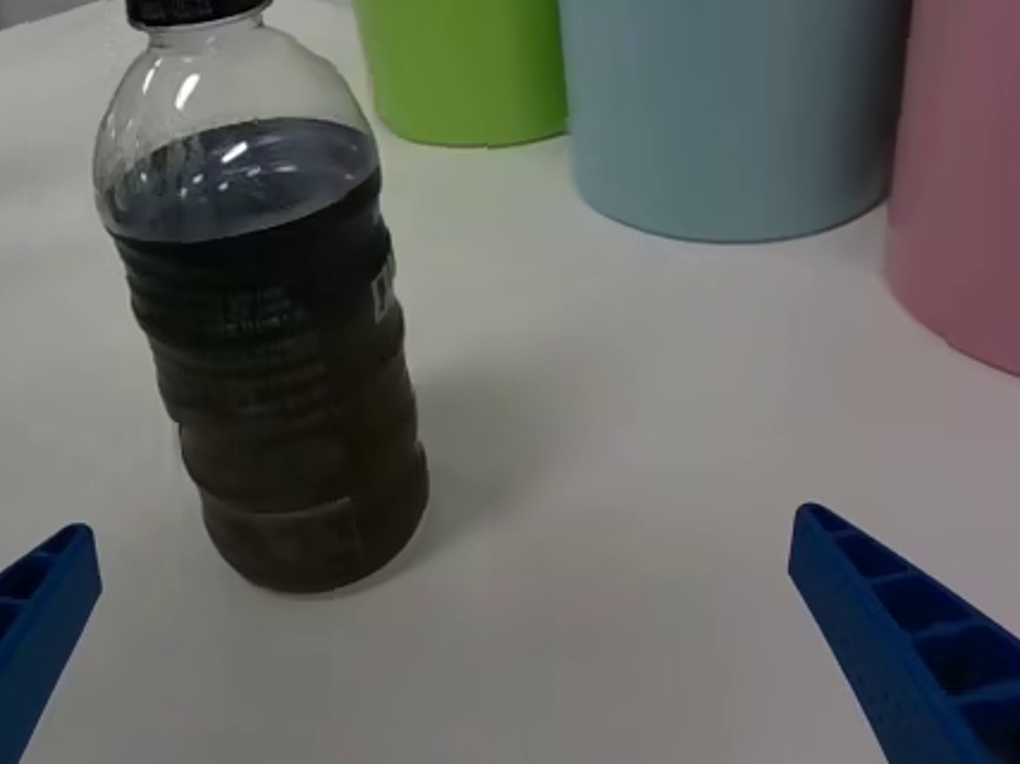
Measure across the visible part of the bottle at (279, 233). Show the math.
Real span ≈ 6.2 cm
Endpoints: (129, 284), (378, 200)
Span in pixels = √((378 − 129)² + (284 − 200)²) = 263 px
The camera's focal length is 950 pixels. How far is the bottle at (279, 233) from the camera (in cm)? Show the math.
Distance from the camera = focal length × real span ÷ span in pixels = 950 × 6.2 ÷ 263 = 22.4 cm
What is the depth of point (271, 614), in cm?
26.5
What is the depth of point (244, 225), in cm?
20.5
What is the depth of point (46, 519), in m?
0.309
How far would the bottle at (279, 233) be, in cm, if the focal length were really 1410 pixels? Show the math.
Distance from the camera = focal length × real span ÷ span in pixels = 1410 × 6.2 ÷ 263 = 33.2 cm
